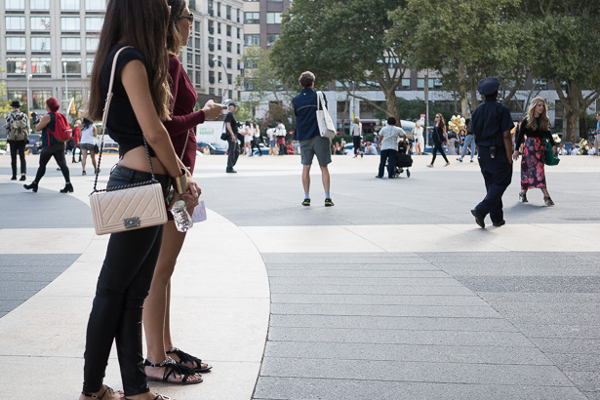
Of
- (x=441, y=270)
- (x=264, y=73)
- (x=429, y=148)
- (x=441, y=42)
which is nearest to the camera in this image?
(x=441, y=270)

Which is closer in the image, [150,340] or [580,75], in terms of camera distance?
[150,340]

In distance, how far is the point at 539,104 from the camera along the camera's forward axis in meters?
12.1

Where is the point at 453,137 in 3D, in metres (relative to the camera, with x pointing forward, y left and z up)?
(44.69, -8.58, 3.53)

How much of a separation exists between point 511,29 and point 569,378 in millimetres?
38495

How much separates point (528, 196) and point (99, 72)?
11813 millimetres

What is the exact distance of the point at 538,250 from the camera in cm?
753

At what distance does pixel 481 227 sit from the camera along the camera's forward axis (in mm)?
9192

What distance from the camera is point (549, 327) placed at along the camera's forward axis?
468cm

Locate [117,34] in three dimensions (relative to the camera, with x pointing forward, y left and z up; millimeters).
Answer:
(3152, 732, 664)

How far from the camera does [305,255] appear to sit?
7.25m

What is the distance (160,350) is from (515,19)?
4398 cm

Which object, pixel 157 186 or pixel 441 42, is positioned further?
pixel 441 42

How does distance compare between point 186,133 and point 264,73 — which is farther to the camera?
point 264,73

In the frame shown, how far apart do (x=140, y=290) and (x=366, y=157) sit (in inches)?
1318

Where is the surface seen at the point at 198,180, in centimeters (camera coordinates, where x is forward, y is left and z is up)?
(1857, 238, 47)

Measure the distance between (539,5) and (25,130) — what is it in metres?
37.0

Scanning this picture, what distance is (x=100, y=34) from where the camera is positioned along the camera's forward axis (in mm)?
3191

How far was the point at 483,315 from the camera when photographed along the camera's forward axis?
4960mm

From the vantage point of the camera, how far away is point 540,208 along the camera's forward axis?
11.7m

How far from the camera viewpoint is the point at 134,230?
3148 millimetres

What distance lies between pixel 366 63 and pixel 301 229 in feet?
131

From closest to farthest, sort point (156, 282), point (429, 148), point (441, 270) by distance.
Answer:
point (156, 282), point (441, 270), point (429, 148)
